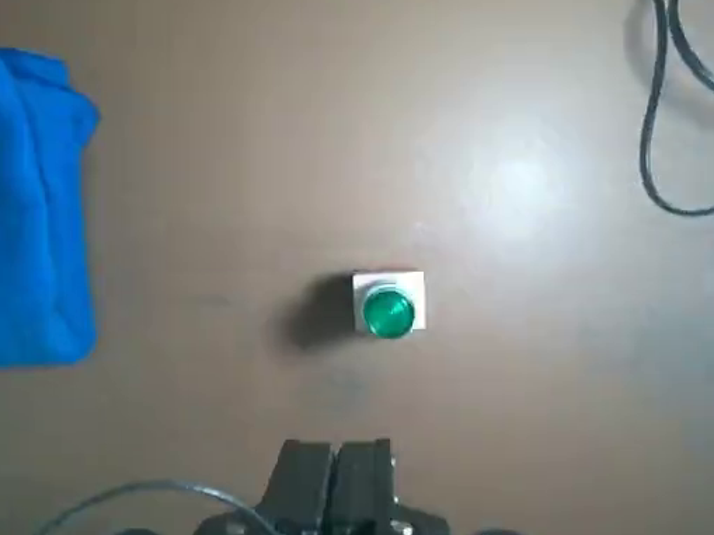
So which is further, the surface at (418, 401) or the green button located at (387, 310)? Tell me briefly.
The surface at (418, 401) is deeper.
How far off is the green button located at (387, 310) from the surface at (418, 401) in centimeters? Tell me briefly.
Estimated: 11.1 cm.
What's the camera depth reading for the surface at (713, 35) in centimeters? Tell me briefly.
Roughly 30.0 cm.
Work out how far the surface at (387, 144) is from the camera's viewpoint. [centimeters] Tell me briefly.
31.6 cm or so.
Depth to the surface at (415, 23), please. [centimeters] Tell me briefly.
Depth: 30.7 cm.
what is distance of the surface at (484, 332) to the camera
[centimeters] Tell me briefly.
Around 32.8 cm.
